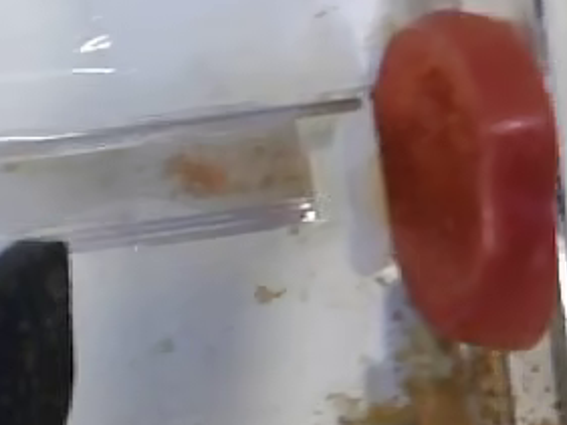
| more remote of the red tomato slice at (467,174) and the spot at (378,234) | The spot at (378,234). |
